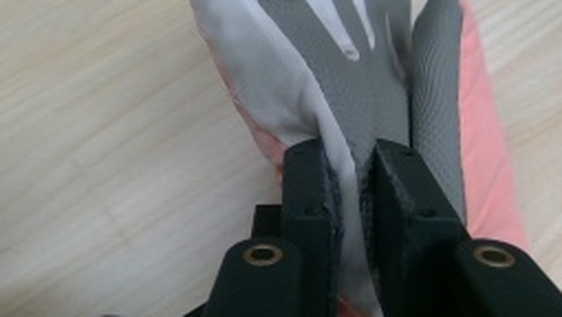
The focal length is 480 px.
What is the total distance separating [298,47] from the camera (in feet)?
0.34

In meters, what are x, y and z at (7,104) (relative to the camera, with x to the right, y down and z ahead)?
(-0.117, -0.023, 0.211)

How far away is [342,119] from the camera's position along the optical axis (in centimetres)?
10.4

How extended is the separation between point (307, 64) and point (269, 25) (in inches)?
0.45

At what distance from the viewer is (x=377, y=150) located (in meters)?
0.10

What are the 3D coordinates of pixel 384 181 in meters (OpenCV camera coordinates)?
(0.020, 0.004, 0.091)

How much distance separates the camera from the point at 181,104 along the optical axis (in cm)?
20.6

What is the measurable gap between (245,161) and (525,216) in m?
0.11

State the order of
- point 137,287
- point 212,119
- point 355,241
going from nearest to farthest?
point 355,241 → point 137,287 → point 212,119

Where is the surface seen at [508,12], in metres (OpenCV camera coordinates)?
(0.104, -0.067, 0.213)

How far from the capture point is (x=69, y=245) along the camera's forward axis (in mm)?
187

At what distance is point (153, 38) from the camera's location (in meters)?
0.22

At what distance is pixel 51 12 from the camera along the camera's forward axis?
226 mm

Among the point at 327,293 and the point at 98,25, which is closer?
the point at 327,293

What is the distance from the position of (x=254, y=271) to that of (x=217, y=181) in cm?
12.6

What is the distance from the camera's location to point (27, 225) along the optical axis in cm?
19.1

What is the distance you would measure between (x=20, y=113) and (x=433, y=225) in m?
0.19

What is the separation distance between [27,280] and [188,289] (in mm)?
61

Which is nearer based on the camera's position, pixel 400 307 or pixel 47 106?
pixel 400 307

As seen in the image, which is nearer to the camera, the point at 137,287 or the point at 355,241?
the point at 355,241

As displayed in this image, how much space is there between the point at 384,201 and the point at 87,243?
0.450ft

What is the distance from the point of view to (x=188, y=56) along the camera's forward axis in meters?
0.21

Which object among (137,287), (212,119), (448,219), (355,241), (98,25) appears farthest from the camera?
(98,25)
